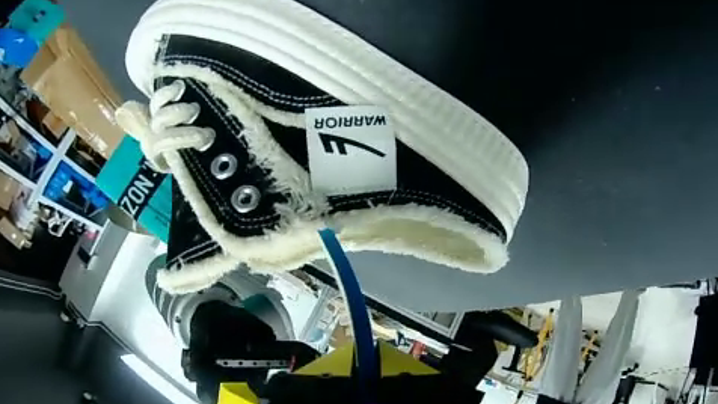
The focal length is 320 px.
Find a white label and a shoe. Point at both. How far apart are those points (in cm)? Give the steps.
White label: at (352, 159), depth ≈ 12.0 cm
Shoe: at (236, 62), depth ≈ 11.9 cm
Difference in the image plane ≈ 6.9 cm
Depth difference = 12.0 − 11.9 = 0.1 cm
Distance = √(difference in the image plane² + depth difference²) = √(6.9² + 0.1²) = 6.9 cm
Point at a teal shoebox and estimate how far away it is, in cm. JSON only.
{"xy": [127, 181], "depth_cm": 42.7}
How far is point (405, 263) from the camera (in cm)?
41.0
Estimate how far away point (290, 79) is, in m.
0.120
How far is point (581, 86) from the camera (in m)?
0.090
